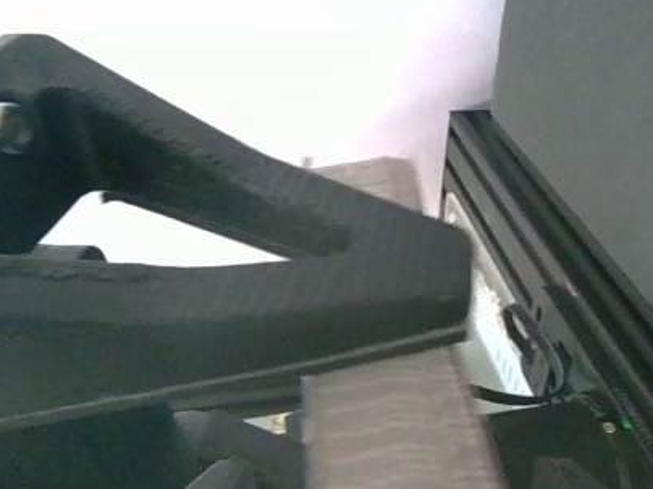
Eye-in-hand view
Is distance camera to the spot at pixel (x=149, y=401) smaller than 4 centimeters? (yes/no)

no

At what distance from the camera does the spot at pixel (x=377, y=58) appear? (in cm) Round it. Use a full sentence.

From the viewpoint of this photo, the spot at pixel (x=377, y=58) is 49 centimeters away.

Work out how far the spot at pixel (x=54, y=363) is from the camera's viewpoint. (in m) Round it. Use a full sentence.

The estimated depth of the spot at pixel (x=54, y=363) from the camera is 0.06 meters.

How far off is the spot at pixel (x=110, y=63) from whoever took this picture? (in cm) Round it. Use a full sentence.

From the viewpoint of this photo, the spot at pixel (x=110, y=63) is 48 centimeters away.

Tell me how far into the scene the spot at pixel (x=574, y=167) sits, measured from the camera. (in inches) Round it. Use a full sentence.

In camera coordinates, the spot at pixel (x=574, y=167) has a depth of 13 inches.

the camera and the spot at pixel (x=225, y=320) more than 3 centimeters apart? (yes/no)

yes

